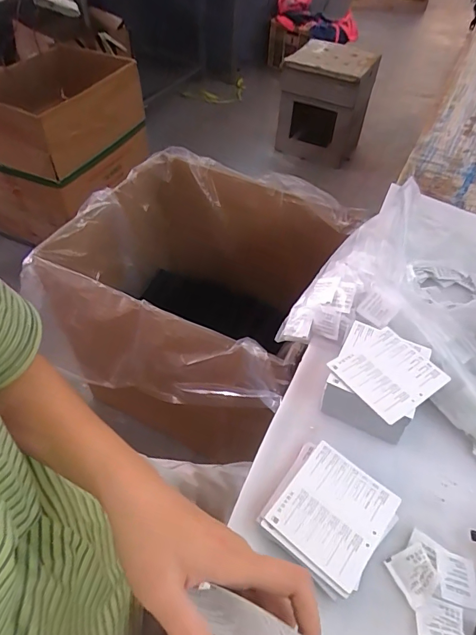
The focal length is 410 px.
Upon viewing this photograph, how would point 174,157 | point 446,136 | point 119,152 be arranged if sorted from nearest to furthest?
point 446,136 < point 174,157 < point 119,152

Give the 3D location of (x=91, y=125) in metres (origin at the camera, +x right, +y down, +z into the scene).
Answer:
(-0.552, -0.721, 1.551)

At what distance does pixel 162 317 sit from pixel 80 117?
109.7cm

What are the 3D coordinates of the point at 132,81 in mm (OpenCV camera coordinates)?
(-412, -918, 1607)

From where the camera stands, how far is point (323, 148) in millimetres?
2533

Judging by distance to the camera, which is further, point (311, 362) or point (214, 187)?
point (214, 187)

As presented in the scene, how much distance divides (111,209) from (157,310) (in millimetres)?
374

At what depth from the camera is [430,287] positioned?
61.2 centimetres

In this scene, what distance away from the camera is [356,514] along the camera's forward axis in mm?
388

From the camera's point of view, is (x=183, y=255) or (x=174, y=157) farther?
(x=183, y=255)

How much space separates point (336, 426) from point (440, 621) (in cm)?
18.7

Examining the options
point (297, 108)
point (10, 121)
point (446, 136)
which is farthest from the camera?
point (297, 108)

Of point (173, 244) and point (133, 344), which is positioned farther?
point (173, 244)

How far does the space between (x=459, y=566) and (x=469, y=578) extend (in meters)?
0.012

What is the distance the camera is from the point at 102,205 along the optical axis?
101.8 cm

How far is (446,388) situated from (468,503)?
116 millimetres

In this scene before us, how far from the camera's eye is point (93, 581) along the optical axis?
0.352 metres

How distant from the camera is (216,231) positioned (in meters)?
1.284

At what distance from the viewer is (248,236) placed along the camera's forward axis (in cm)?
124.0

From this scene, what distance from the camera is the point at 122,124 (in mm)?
1660

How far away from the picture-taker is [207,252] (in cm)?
133.6

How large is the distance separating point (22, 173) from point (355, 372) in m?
1.457

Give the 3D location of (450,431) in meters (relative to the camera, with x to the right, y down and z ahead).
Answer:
(0.237, 0.127, 0.465)
